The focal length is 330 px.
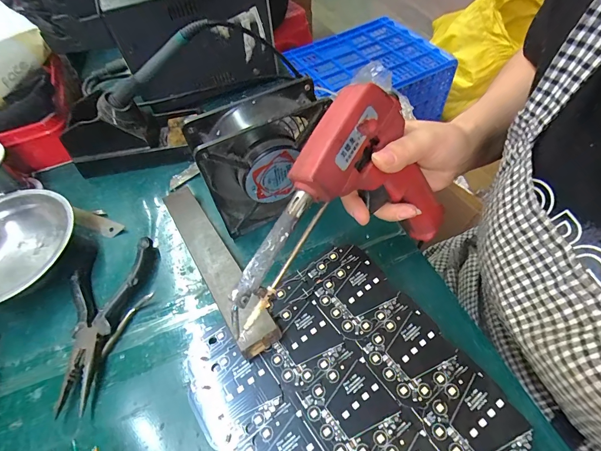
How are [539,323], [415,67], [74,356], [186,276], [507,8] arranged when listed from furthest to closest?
[507,8]
[415,67]
[186,276]
[74,356]
[539,323]

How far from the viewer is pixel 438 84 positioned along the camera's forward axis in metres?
1.081

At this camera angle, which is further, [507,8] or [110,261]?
[507,8]

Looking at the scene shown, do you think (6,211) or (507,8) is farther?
(507,8)

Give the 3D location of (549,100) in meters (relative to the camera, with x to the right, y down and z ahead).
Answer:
(0.153, -0.077, 0.204)

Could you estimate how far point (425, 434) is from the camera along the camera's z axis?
0.205 metres

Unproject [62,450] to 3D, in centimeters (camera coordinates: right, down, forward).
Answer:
(-17.3, 16.3, 24.1)

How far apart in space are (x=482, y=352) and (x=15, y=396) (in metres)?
0.372

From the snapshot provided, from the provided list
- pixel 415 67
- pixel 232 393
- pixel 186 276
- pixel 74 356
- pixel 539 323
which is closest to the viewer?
pixel 539 323

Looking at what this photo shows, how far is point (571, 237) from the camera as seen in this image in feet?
0.651

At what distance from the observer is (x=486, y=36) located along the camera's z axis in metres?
1.153

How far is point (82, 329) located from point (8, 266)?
13.3 cm

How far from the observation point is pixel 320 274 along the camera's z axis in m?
0.272

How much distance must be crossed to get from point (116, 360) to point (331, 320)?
7.24 inches

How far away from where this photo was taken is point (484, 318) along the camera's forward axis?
335mm

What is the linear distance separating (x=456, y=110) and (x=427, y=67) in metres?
0.367

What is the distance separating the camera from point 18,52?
1.270ft

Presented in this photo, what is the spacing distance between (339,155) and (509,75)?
0.235 meters

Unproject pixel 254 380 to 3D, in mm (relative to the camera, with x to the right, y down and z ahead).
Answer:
(-32, 106, 227)

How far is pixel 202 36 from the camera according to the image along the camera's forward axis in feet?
1.144

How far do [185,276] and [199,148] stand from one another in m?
0.134

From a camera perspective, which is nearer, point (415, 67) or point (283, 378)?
point (283, 378)

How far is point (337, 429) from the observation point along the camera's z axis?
0.208 m
